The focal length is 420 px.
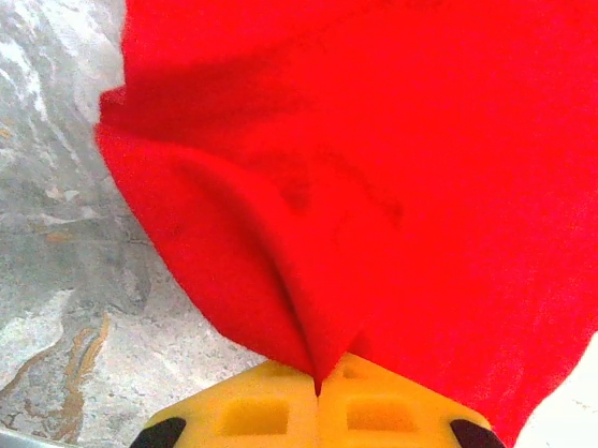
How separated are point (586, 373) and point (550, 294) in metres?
0.046

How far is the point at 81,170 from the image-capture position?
0.106m

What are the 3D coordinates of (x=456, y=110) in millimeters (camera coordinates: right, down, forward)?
(44, -32, 116)

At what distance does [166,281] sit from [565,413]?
15.5 cm

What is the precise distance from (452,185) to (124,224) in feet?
0.300

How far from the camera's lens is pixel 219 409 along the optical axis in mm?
67

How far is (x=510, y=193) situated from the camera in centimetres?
12.3

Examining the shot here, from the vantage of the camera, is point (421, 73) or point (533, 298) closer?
point (421, 73)

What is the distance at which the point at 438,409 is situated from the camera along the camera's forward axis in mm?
65

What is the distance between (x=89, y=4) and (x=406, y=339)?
0.402 feet

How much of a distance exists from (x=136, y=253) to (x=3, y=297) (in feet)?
0.116

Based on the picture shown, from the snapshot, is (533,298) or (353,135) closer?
(353,135)

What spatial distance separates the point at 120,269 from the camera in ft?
0.375

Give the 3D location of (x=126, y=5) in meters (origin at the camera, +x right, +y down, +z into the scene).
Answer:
(-0.040, -0.051, 0.098)

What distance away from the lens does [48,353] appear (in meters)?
0.117

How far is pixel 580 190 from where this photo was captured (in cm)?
12.8

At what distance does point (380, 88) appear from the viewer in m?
0.111

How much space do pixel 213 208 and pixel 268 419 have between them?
51 millimetres

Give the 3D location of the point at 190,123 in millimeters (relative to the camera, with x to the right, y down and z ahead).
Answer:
(-27, -25, 105)

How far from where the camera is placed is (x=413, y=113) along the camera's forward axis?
0.373 ft
